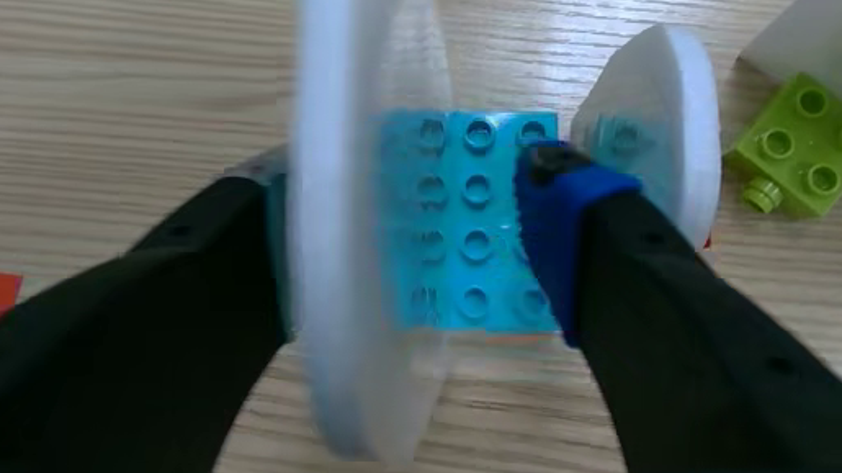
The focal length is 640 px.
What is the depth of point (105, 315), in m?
0.06
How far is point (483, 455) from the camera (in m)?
0.20
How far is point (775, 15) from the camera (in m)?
0.23
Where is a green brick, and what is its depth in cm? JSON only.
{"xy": [805, 139], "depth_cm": 19.3}
